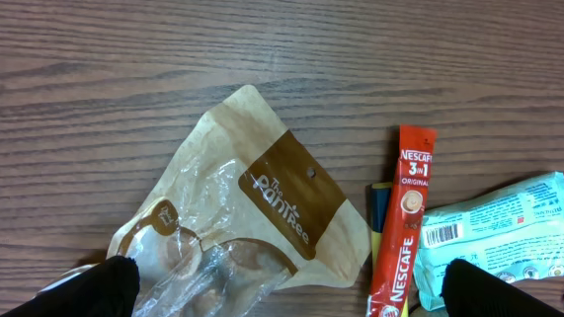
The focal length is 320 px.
**Question:** Please determine how far apart the point at [49, 179] and the point at [137, 164] are. Use cm. Leave out the unit.
**Answer:** 6.0

**Question:** Estimate the real-world distance between the point at [117, 275] and the point at [447, 44]. Use cm. Leave out the unit.
**Answer:** 25.5

**Question:** Between the point at [349, 309] and the point at [262, 104], how far is it? Use cm. Leave out the unit.
**Answer:** 17.6

**Question:** What is the distance between the camera and the point at [349, 309]? Use cm. Leave out the unit.
**Answer:** 25.5

**Question:** Can you tell how far the point at [262, 104] is from the camera? Use cm. Leave out the unit.
**Answer:** 23.0

